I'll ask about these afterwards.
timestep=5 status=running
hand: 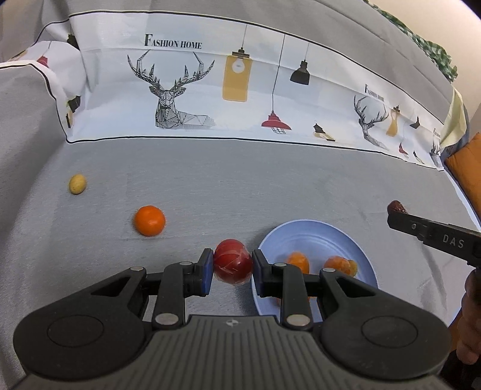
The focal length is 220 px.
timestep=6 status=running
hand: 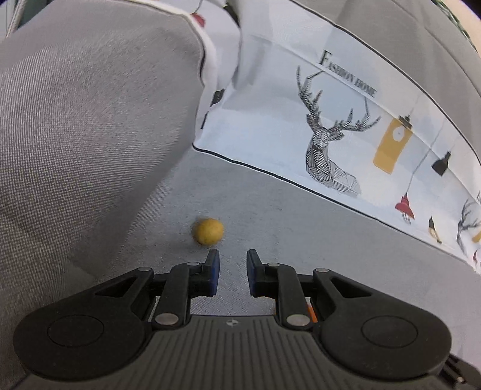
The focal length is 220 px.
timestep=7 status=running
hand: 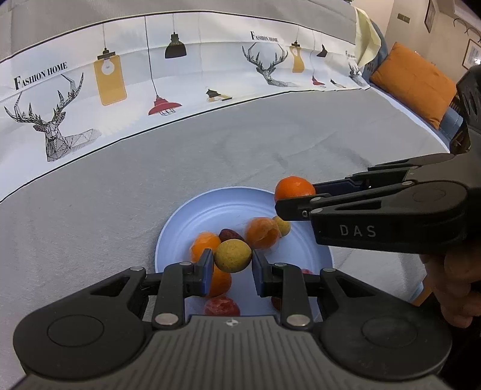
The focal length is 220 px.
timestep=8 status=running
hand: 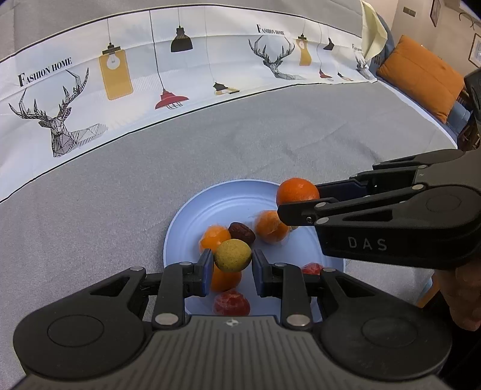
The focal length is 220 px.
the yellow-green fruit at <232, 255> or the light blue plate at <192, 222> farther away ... the light blue plate
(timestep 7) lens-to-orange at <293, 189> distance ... 0.183 m
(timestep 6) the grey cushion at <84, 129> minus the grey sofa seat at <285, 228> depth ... -0.182 m
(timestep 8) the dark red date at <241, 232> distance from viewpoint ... 0.243 m
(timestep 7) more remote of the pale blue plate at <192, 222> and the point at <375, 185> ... the pale blue plate at <192, 222>
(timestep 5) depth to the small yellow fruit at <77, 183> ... 0.254 m
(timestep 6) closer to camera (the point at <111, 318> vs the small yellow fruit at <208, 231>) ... the point at <111, 318>
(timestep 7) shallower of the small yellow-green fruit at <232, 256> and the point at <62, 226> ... the small yellow-green fruit at <232, 256>
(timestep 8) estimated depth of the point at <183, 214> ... 0.245 m
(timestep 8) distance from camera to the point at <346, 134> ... 0.433 m
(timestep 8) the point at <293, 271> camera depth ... 0.095 m
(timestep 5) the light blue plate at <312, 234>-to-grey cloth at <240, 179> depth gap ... 0.052 m
